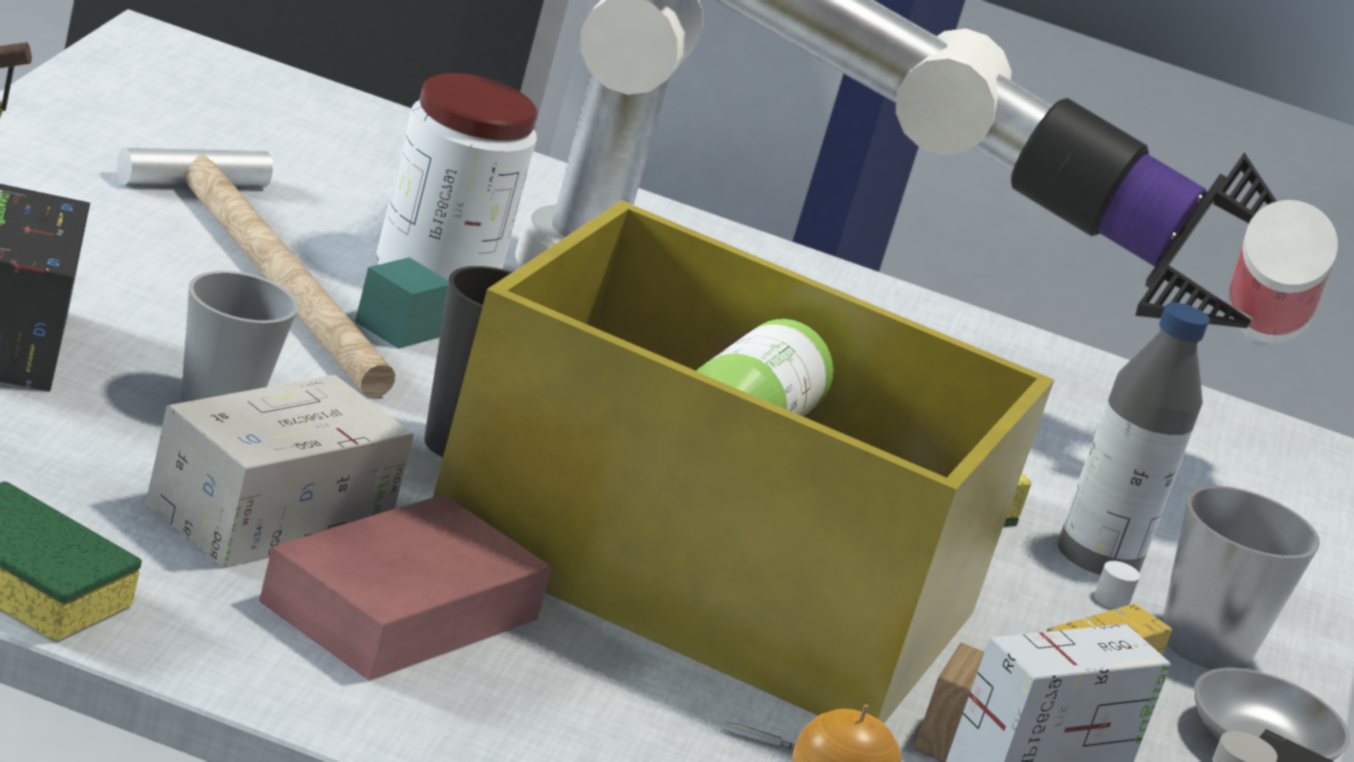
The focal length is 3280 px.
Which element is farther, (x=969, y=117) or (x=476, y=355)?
(x=969, y=117)

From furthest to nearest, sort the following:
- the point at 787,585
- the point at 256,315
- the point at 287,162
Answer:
1. the point at 287,162
2. the point at 256,315
3. the point at 787,585

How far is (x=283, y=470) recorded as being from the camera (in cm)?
188.4

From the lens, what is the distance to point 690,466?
1896 millimetres

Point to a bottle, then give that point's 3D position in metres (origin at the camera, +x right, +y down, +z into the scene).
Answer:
(1137, 447), at (0.301, 0.043, 2.137)

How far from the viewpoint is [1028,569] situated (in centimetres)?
215.7

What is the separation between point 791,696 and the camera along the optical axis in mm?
1919

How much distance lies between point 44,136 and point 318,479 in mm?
566

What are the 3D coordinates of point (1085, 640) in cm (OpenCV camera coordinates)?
(21.6, 13.7, 172.9)

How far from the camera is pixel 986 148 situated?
230.8 cm

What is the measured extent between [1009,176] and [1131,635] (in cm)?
391.5

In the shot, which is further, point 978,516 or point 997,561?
point 997,561

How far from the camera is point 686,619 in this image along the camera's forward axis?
1929mm

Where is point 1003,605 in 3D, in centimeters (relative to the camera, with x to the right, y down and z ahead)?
(20.9, 14.4, 210.1)

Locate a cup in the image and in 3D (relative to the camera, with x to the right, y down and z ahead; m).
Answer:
(1233, 574), at (0.350, 0.122, 2.059)

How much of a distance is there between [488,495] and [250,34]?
1325 millimetres

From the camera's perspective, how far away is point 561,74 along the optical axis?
376.3cm

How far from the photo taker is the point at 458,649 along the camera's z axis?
1877mm

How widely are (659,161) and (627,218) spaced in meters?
3.19
